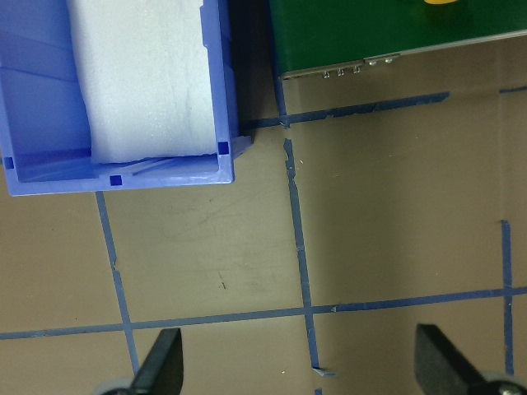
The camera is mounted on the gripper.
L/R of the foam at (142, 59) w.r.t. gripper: left
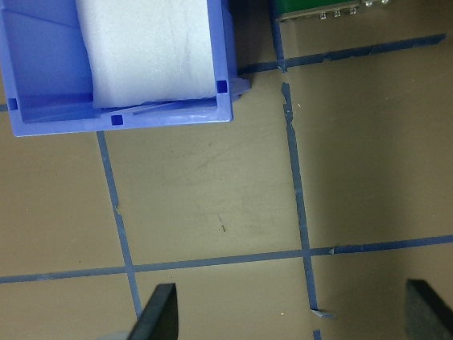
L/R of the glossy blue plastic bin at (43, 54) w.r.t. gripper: left
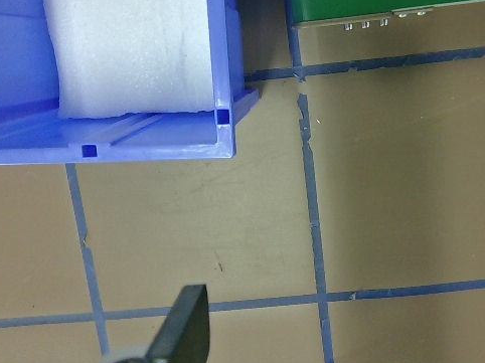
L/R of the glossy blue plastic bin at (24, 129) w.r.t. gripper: left
